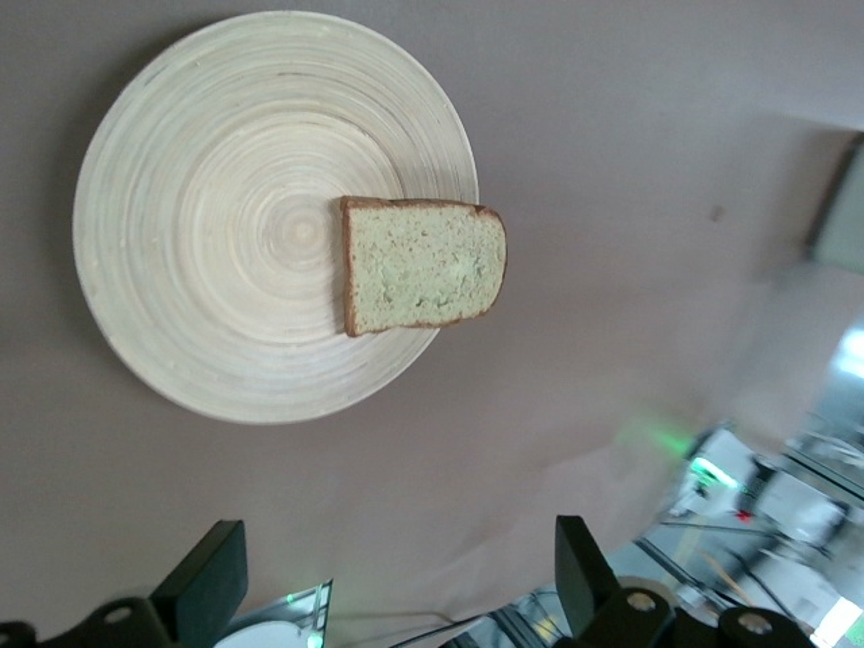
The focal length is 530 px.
Which is nearest the camera out of the bread and the plate @ x=220, y=165?
1: the bread
2: the plate
-> 2
Before I pick it up, is the bread wider than 0.2m?
1: No
2: Yes
-> 1
